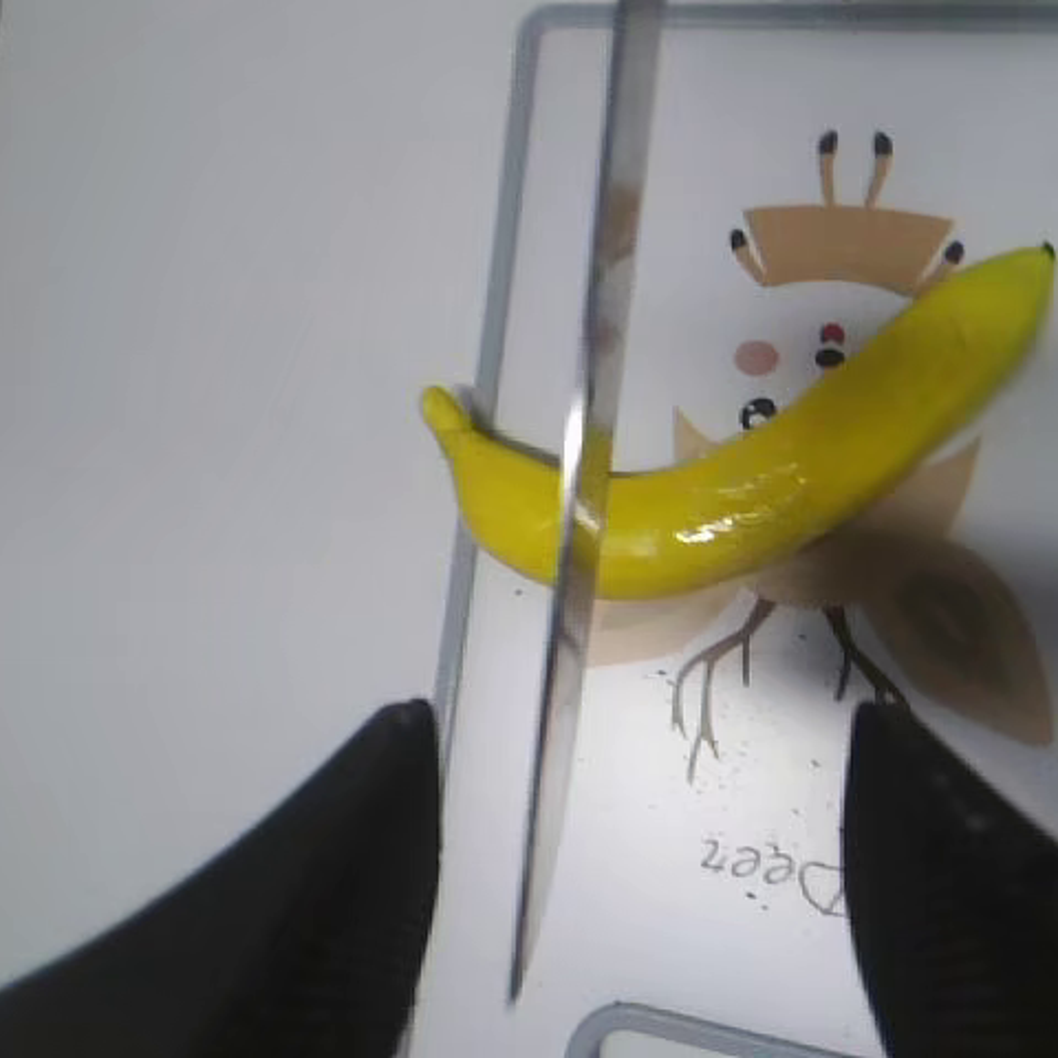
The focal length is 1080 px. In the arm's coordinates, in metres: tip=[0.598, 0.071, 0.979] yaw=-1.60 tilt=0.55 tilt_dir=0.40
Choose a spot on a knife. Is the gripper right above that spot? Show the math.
Knife: at (585, 463)
Spot straight below the gripper: (803, 702)
Gap right in the image ≈ -0.062 m
Gap up in the image ≈ 0.069 m
Image right, in the arm's axes = (cos(yaw), sin(yaw)) = (cos(-1.60), sin(-1.60)) = (-0.029, -1.000)
Image up, in the arm's axes = (-sin(yaw), cos(yaw)) = (1.000, -0.029)
Move = gap right × image right + gap up × image up = -0.062 × (-0.029, -1.000) + 0.069 × (1.000, -0.029) = (0.071, 0.060) m
New position = tip + move = (0.598, 0.071) + (0.071, 0.060) = (0.669, 0.131) m
Distance to move = √(0.071² + 0.060²) = 0.093 m
Lined up (within 0.02 m)? 0.093 ≥ 0.02, so no
